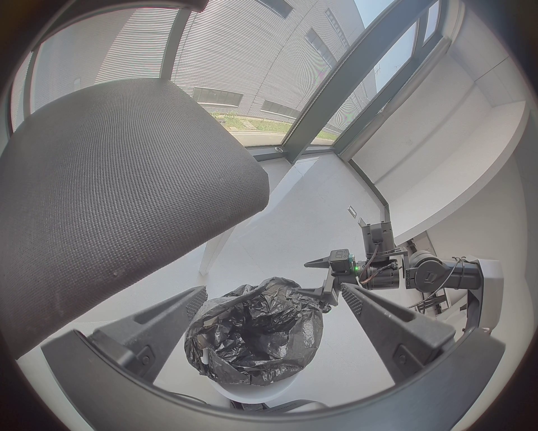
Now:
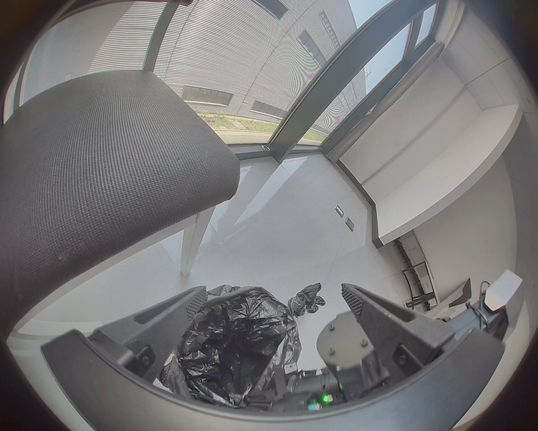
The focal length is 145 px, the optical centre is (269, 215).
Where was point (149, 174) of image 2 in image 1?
[196, 193]
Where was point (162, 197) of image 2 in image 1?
[211, 213]
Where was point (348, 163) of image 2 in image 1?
[360, 162]
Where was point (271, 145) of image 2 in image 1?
[284, 147]
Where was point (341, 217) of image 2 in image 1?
[354, 217]
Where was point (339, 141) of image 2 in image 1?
[351, 140]
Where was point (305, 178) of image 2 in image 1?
[318, 179]
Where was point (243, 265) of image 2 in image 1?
[259, 265]
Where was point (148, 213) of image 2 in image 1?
[199, 229]
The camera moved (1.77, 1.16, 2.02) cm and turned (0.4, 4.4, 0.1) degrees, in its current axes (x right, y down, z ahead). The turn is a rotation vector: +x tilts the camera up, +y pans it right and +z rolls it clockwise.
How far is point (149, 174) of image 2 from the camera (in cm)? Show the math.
In image 1: (196, 193)
Lens distortion: too large to triangulate
Depth by eye ~ 7.9 cm
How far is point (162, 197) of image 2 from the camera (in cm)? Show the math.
In image 1: (211, 213)
Lens distortion: too large to triangulate
Depth by eye ~ 8.2 cm
